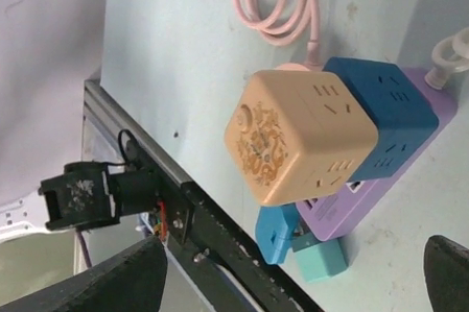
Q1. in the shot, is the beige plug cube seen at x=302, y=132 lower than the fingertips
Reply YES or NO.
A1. NO

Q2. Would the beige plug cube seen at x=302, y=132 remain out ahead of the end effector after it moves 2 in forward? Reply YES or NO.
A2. YES

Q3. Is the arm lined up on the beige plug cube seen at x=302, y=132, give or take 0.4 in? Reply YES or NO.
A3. NO

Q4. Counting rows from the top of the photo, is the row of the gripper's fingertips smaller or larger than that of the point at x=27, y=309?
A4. smaller

